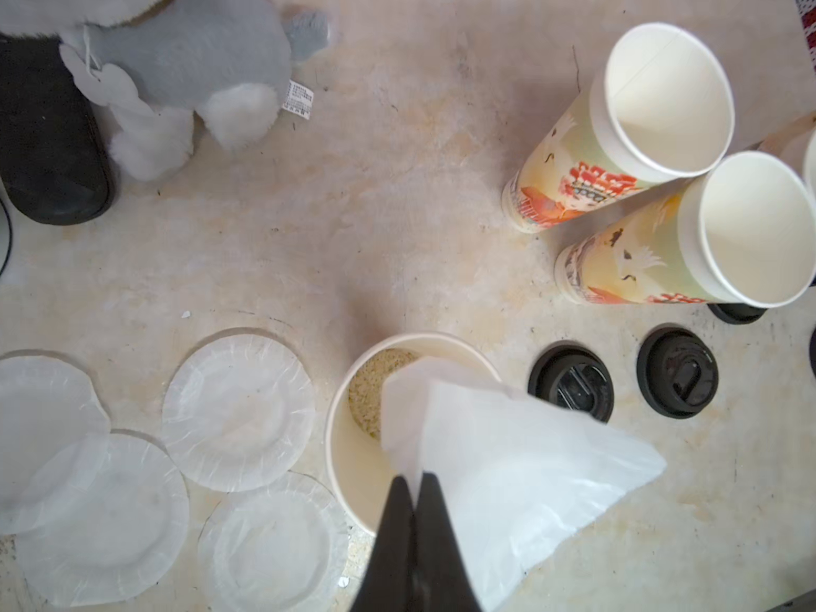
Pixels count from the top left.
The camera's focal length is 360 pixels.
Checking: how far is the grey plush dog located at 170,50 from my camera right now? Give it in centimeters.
~22.2 centimeters.

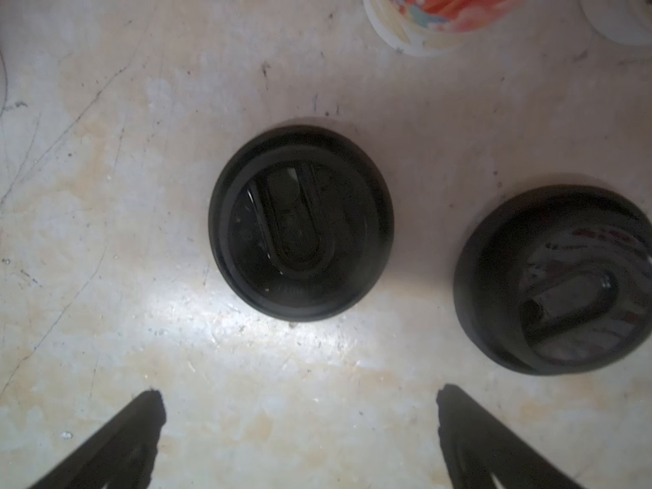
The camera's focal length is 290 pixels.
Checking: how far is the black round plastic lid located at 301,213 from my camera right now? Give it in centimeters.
~13.1 centimeters.

